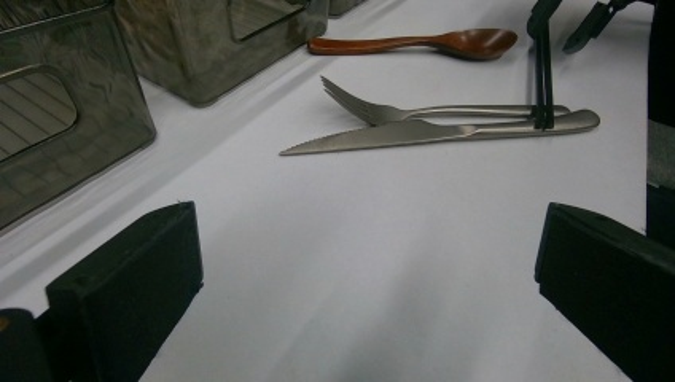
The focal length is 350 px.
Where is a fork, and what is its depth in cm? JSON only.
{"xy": [373, 113], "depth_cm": 23.1}
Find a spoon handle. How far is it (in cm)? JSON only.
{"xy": [327, 46], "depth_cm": 27.9}
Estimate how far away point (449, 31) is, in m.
0.33
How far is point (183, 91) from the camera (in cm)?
22.4
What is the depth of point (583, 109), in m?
0.26
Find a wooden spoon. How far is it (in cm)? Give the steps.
Pixel: (475, 43)
Edges: (308, 44), (511, 44)
Size in the image = 511 − 308 = 203 px
Physical size ≈ 17.3 cm
Distance = focal length × physical size / size in the image = 350 × 17.3 / 203 = 29.8 cm
